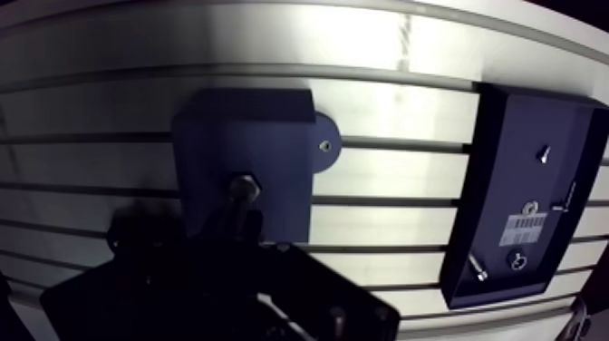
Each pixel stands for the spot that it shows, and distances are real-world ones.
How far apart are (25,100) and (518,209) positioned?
1.467ft

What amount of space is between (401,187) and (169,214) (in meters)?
0.191

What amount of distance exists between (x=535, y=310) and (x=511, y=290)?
5.17 inches

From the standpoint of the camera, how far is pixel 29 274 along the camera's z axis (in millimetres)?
325

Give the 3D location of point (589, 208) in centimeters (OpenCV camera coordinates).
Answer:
(31.5, 3.1, 28.1)

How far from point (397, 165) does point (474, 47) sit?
0.350ft

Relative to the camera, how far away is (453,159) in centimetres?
25.3

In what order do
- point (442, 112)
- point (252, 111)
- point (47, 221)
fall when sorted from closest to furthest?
1. point (252, 111)
2. point (442, 112)
3. point (47, 221)

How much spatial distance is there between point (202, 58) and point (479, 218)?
9.20 inches

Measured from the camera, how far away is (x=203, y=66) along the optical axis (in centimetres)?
22.6

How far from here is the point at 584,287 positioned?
14.25 inches

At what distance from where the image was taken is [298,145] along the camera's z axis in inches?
6.81

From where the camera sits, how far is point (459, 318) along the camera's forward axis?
35.3 cm

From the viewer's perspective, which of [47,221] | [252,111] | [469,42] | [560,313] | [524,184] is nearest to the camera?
[252,111]

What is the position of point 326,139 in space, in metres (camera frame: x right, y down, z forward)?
(0.017, -0.027, 0.233)

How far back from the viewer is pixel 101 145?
0.246 metres

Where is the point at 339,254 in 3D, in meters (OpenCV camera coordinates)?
(0.034, 0.065, 0.298)

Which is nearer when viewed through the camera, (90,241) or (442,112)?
(442,112)

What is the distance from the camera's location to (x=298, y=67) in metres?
0.227

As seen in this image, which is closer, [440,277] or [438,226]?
[438,226]

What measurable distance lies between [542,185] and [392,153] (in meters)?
0.152

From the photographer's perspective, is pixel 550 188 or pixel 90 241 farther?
pixel 90 241

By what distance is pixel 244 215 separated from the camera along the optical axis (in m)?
0.160
